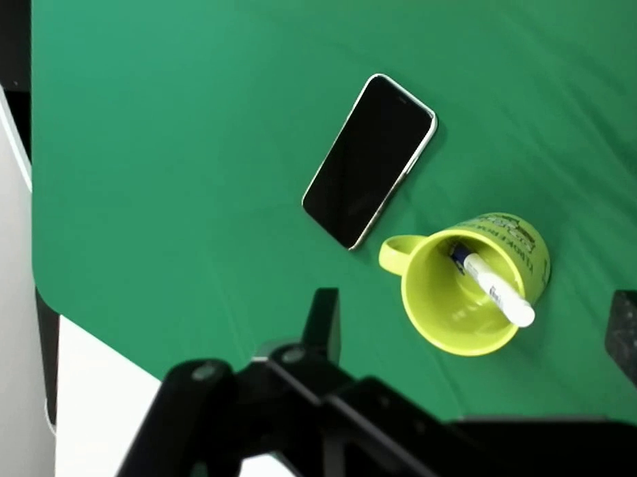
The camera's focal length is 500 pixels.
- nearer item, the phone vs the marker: marker
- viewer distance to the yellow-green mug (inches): 14.7
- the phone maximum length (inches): 5.8
